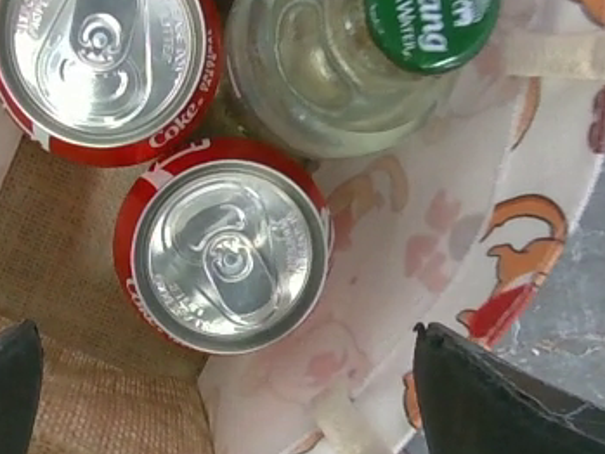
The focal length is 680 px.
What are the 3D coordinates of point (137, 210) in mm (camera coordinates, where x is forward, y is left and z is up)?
(179, 44, 4)

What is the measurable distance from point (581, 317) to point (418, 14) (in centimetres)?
25.1

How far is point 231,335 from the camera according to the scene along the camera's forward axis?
18.6 cm

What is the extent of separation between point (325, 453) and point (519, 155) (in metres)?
0.093

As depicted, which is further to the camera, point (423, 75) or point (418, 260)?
point (418, 260)

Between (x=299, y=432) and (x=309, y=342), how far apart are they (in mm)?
41

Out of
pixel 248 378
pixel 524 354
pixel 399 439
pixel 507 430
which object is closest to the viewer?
pixel 507 430

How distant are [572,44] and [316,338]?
0.112 meters

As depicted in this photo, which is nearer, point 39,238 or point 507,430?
point 507,430

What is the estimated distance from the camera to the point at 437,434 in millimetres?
134

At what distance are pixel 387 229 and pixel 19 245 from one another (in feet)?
0.510

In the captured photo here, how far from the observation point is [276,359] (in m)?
0.226

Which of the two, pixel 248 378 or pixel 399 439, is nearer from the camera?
pixel 399 439

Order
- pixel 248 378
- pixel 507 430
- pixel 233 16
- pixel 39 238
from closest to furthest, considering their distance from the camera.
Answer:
pixel 507 430
pixel 233 16
pixel 248 378
pixel 39 238

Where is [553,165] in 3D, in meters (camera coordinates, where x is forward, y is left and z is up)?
(0.175, -0.062, 0.015)

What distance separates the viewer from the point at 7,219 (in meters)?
0.275

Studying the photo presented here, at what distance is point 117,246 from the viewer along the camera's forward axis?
7.43 inches

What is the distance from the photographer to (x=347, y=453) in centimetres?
16.6

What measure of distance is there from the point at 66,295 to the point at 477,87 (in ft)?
0.615

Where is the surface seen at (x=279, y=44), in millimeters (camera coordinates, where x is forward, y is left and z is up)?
(169, 6, 45)

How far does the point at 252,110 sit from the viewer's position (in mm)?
189

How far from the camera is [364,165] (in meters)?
0.260

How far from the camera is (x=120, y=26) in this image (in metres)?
0.170
